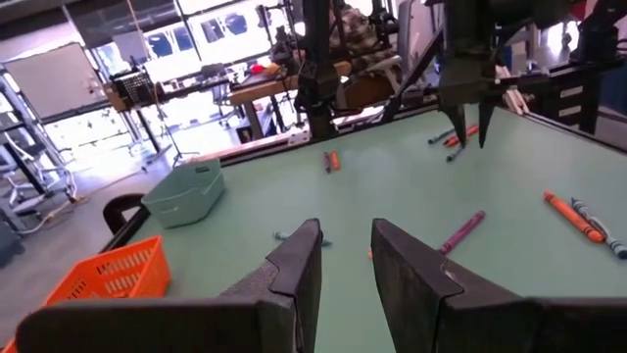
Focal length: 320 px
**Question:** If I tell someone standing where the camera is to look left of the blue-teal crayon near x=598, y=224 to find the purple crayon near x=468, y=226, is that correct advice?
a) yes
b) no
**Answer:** a

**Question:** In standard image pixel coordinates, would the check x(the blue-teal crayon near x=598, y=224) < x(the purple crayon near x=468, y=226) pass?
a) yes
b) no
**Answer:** b

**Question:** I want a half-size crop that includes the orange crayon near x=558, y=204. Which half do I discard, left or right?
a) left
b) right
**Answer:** a

